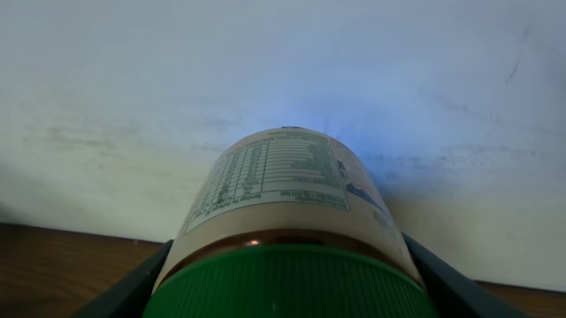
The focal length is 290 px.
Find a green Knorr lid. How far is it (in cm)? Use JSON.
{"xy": [294, 281], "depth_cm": 5.1}
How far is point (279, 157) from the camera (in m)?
0.09
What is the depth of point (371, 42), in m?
0.13
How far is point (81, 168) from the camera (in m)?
0.24
